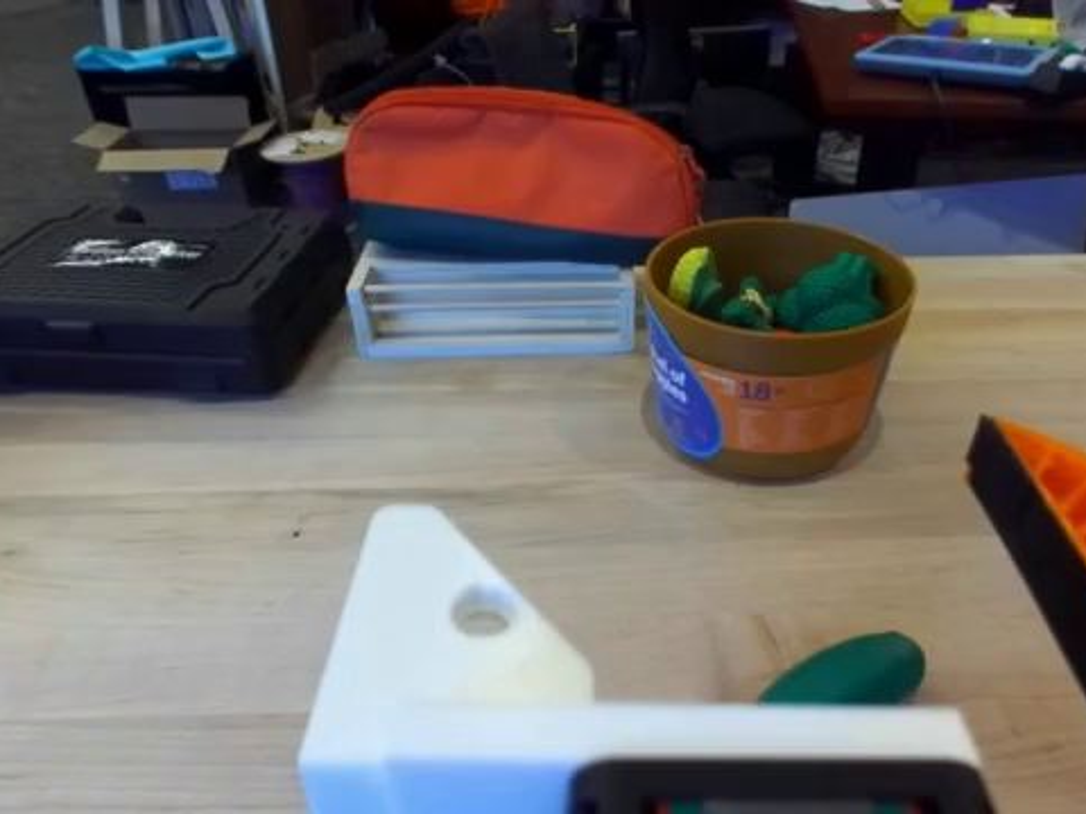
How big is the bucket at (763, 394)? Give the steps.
Actual size ~ 11.9 cm
Opposite edges: (648, 329), (884, 368)
Apparent size = sqrt((884 - 648)**2 + (368 - 329)**2) = 239 px
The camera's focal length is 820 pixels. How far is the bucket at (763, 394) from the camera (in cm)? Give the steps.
Distance from the camera = focal length * actual size / apparent size = 820 * 11.9 / 239 = 40.8 cm
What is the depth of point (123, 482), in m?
0.456
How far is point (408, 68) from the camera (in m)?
2.992
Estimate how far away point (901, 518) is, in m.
0.423
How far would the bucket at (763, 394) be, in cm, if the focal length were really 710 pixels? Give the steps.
Distance from the camera = focal length * actual size / apparent size = 710 * 11.9 / 239 = 35.4 cm
